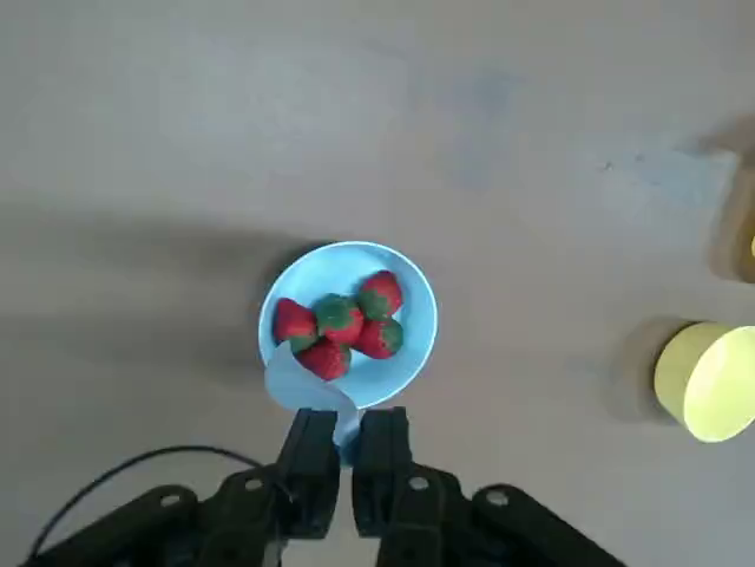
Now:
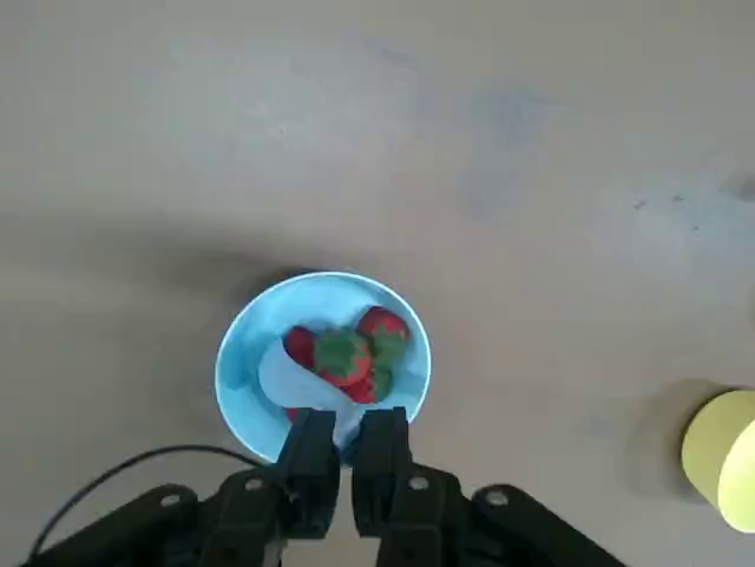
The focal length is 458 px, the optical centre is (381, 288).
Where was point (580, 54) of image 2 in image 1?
[545, 39]
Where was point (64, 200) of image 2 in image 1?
[110, 199]
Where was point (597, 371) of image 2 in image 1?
[576, 317]
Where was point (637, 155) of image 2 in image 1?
[599, 124]
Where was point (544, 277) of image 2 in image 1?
[525, 237]
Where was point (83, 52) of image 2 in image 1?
[117, 69]
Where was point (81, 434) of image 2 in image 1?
[139, 402]
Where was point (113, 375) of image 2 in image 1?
[162, 349]
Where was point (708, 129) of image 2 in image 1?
[659, 97]
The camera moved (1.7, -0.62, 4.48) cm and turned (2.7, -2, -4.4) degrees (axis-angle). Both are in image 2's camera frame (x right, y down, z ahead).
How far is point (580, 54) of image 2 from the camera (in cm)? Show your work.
Match in image 1: (545, 39)
Lens distortion: small
Without the rotation = (545, 39) rotated by (-2.7, 2, 4.4) degrees = (577, 77)
Parallax in y = 77 - 54 = 23 px
Pixels from centre = 77 - 288 = -211 px
Depth = (focal length * move down - pixels from centre * move ahead) / parallax = (458 * (-0.62) - (-211) * 4.48) / 23 = (-283.96 - (-945.28)) / 23 = 661.32 / 23 = 28.8 cm
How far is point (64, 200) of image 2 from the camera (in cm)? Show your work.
Match in image 1: (110, 199)
Lens distortion: small
Without the rotation = (110, 199) rotated by (-2.7, 2, 4.4) degrees = (140, 203)
Parallax in x = 140 - 64 = 76 px
Pixels from centre = 140 - 381 = -241 px
Depth = (focal length * move right - pixels from centre * move ahead) / parallax = (458 * 1.7 - (-241) * 4.48) / 76 = (778.6 - (-1079.68)) / 76 = 1858.28 / 76 = 24.5 cm
